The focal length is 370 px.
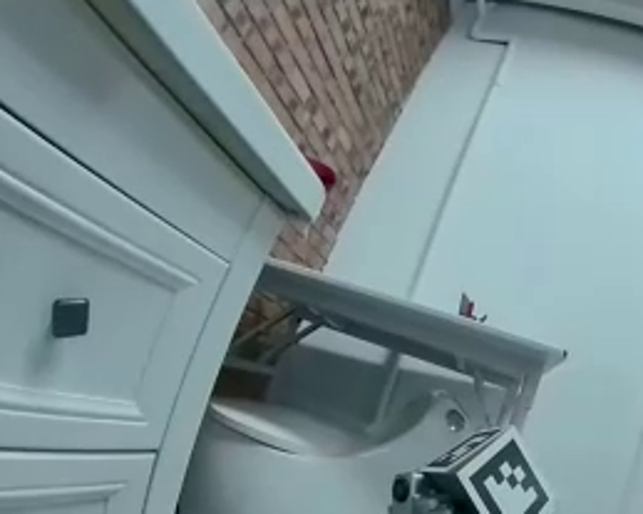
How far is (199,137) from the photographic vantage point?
37.8cm

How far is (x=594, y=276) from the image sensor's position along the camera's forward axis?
990 mm

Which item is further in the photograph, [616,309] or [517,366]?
[616,309]

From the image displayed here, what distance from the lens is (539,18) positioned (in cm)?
161.6

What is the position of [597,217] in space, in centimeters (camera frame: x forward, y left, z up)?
(107.0, -90.3, 19.0)

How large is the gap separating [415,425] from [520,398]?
0.696 feet

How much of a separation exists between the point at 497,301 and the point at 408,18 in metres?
1.199

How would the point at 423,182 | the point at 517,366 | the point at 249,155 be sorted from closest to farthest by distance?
the point at 249,155 < the point at 517,366 < the point at 423,182

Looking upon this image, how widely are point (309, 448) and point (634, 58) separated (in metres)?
2.012

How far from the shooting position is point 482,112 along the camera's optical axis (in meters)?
1.463

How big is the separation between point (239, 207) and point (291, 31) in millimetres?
808

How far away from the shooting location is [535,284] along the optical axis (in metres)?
1.073

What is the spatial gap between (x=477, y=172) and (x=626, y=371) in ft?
2.928

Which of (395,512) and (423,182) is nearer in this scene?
(395,512)

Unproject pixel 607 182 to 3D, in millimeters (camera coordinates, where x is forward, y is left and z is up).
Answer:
(1109, -971, 332)

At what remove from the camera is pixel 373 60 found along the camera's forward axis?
54.29 inches

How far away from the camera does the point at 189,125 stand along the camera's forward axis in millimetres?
368

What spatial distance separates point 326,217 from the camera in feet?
4.599

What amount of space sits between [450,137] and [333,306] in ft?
3.379

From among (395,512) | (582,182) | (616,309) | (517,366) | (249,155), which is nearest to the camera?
(395,512)

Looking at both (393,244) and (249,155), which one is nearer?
(249,155)

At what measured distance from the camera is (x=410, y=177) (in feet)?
4.803

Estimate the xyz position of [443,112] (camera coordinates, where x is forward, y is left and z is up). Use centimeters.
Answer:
(154.8, -46.7, 62.3)
